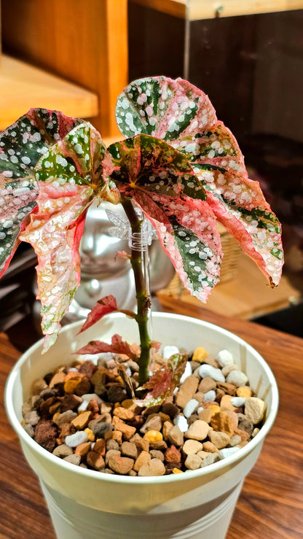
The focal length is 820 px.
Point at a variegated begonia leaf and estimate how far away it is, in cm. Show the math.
Location: (62, 219)
Edges: (44, 351), (79, 125)
Apparent size = √((79 − 44)² + (351 − 125)²) = 229 px
Real size ≈ 9.8 cm
Depth = focal length × real size / apparent size = 820 × 9.8 / 229 = 35.1 cm
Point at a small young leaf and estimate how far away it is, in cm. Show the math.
Location: (111, 347)
Edges: (77, 350), (135, 351)
Apparent size = √((135 − 77)² + (351 − 350)²) = 58 px
Real size ≈ 3.1 cm
Depth = focal length × real size / apparent size = 820 × 3.1 / 58 = 43.8 cm
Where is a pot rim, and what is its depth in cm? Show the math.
Location: (144, 480)
Edges: (9, 419), (275, 412)
Apparent size = √((275 − 9)² + (419 − 412)²) = 266 px
Real size ≈ 13.1 cm
Depth = focal length × real size / apparent size = 820 × 13.1 / 266 = 40.4 cm
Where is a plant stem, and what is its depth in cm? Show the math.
Location: (140, 289)
Edges: (129, 199), (146, 380)
Apparent size = √((146 − 129)² + (380 − 199)²) = 182 px
Real size ≈ 9.3 cm
Depth = focal length × real size / apparent size = 820 × 9.3 / 182 = 41.9 cm
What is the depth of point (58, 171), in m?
0.35
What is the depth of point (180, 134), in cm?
38.0
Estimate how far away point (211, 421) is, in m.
0.45
